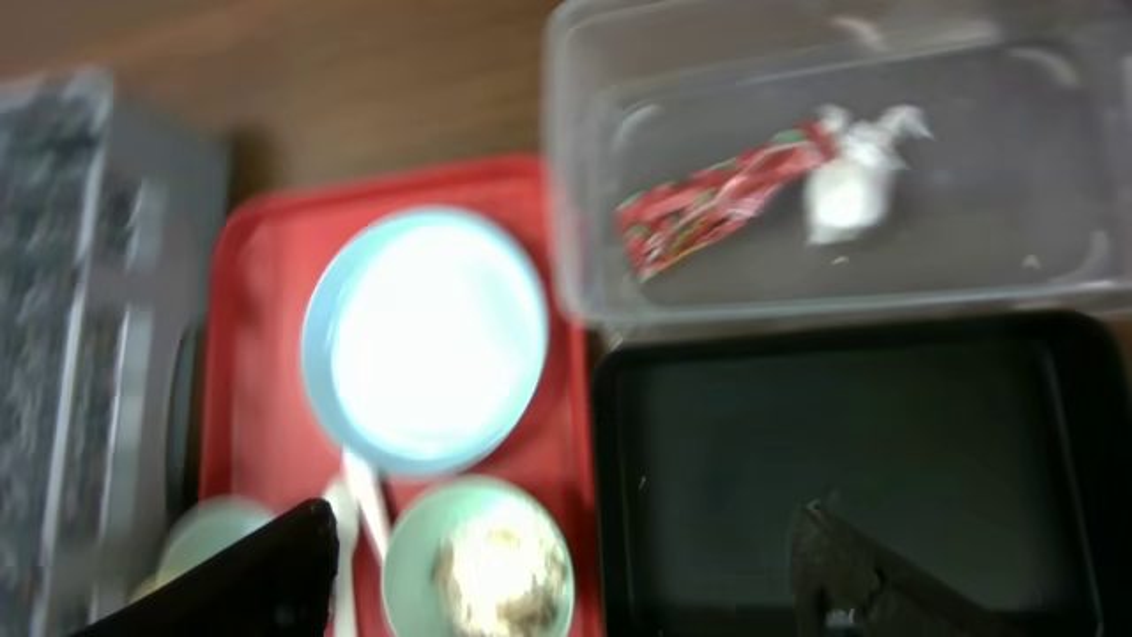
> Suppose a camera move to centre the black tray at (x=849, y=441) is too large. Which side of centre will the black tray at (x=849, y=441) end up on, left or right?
left
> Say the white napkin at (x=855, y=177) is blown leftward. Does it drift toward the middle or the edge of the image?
the middle
